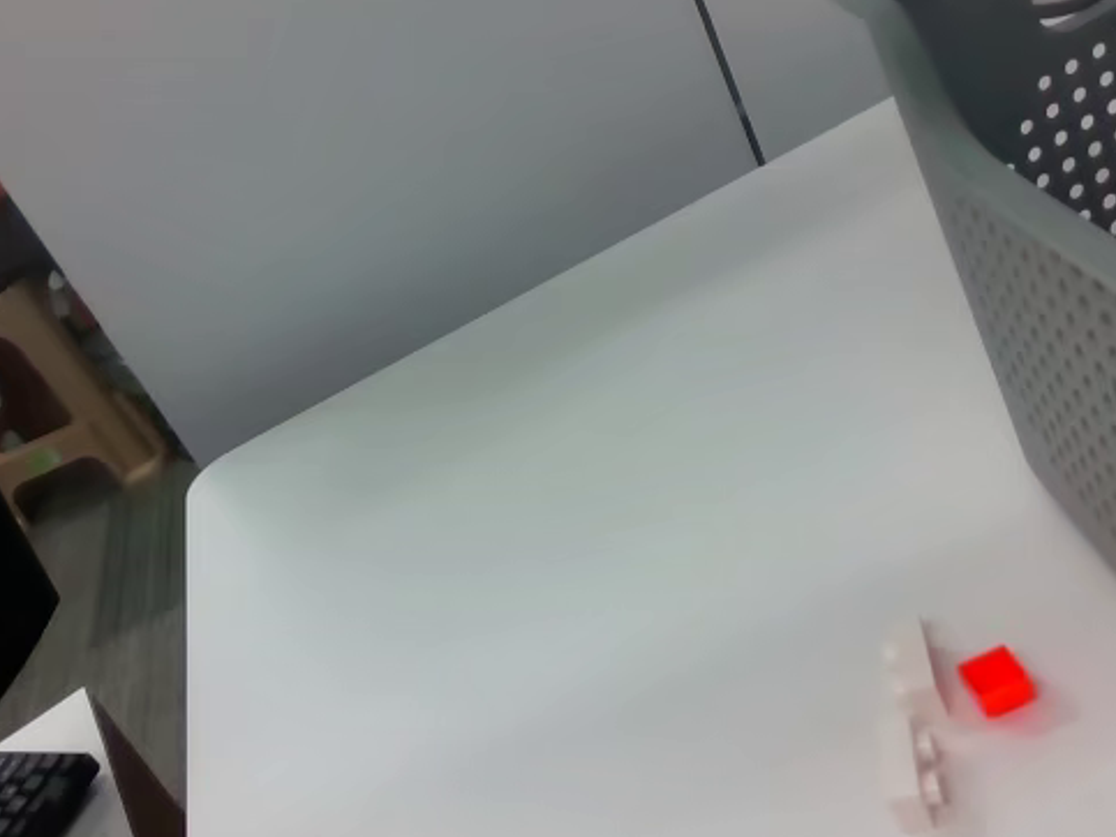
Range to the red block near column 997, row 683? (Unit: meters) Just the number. 0.411
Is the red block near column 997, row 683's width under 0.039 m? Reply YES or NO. YES
